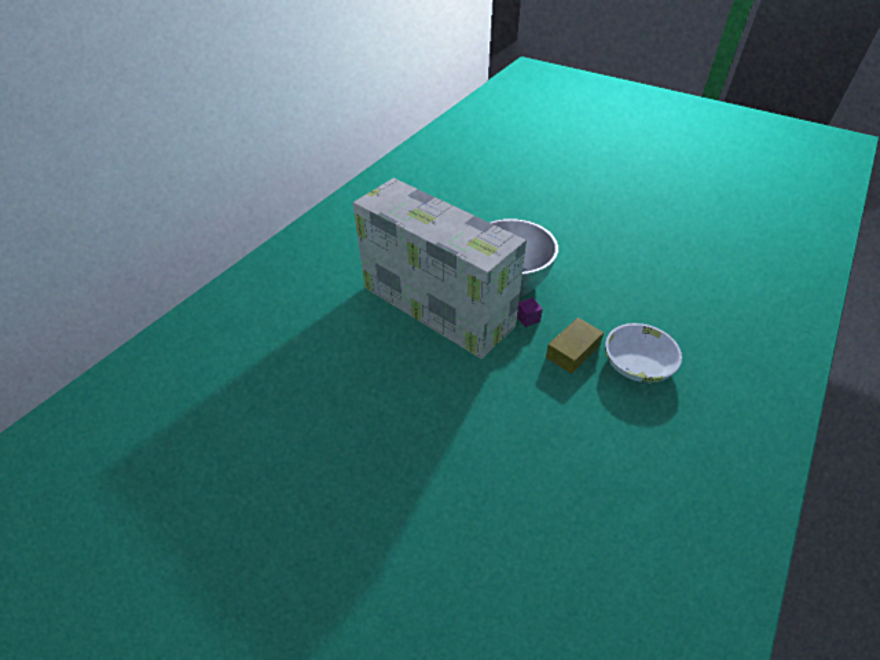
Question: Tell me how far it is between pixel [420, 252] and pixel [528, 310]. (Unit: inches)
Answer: 7

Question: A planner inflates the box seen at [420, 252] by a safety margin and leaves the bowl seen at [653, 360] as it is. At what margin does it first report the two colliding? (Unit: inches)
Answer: 4

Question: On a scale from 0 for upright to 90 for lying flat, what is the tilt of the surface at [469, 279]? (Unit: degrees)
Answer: 0

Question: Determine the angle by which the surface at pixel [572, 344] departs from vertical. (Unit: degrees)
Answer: 90

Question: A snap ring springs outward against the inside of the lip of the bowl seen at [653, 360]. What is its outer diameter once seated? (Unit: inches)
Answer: 3

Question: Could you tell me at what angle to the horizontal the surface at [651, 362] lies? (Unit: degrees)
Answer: 0

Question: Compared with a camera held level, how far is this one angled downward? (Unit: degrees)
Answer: 46

